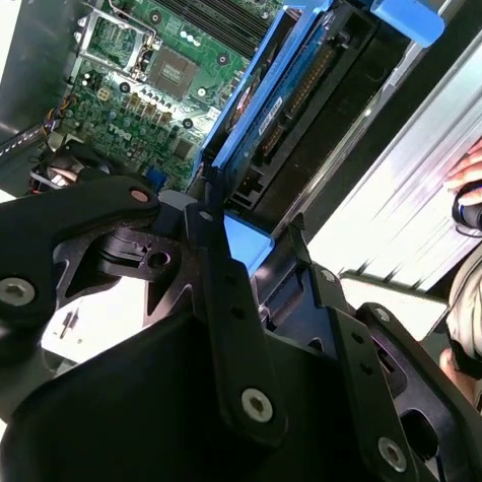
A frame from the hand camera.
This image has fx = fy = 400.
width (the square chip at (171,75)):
4.1 centimeters
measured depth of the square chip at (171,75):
40.8 centimeters
